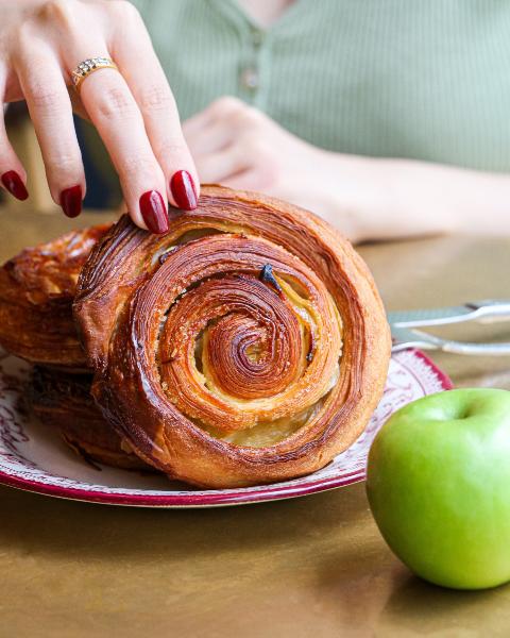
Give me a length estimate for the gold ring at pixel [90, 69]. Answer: ~1.8 cm.
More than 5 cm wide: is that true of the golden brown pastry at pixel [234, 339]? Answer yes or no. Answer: Yes.
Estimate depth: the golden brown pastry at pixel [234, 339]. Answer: ~50.1 cm.
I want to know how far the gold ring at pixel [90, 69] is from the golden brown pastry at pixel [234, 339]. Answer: ~14.0 cm.
